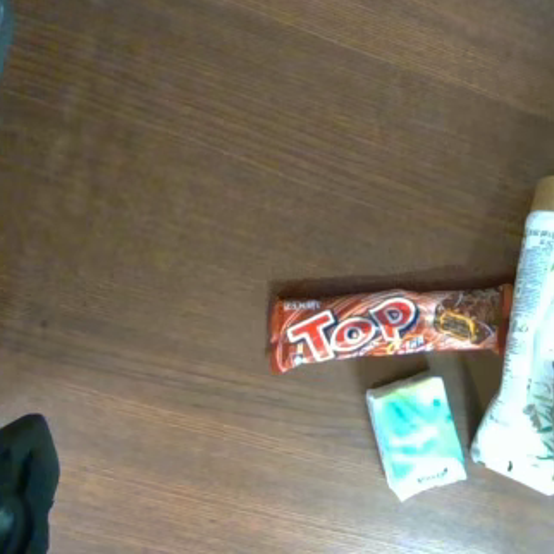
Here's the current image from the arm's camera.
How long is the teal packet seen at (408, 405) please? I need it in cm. My estimate is 7.7 cm.
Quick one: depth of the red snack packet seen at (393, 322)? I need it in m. It's roughly 0.391 m from the lens.
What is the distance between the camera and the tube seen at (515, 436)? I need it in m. Maybe 0.378 m.
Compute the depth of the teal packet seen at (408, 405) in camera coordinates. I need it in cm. Maybe 38.8 cm.
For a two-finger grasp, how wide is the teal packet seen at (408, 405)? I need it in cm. It's about 5.4 cm across.
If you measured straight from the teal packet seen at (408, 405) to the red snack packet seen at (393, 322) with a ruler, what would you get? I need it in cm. Looks like 5.8 cm.
